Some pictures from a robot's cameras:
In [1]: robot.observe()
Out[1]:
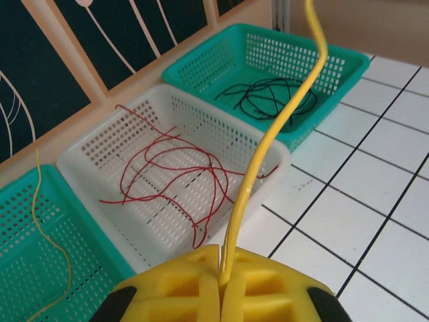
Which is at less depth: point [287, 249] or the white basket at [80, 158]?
point [287, 249]
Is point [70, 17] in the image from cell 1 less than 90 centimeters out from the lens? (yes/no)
yes
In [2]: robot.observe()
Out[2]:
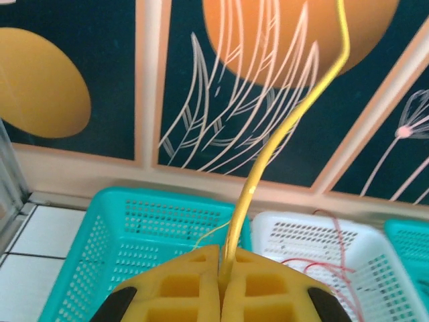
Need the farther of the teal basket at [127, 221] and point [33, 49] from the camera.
teal basket at [127, 221]
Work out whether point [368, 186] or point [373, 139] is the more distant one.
point [368, 186]
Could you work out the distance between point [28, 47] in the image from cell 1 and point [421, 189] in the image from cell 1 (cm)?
67.8
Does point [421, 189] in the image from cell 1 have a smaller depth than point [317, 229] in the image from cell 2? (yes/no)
yes
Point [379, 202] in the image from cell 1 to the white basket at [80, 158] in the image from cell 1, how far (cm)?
52.4
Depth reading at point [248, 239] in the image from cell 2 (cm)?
42.9
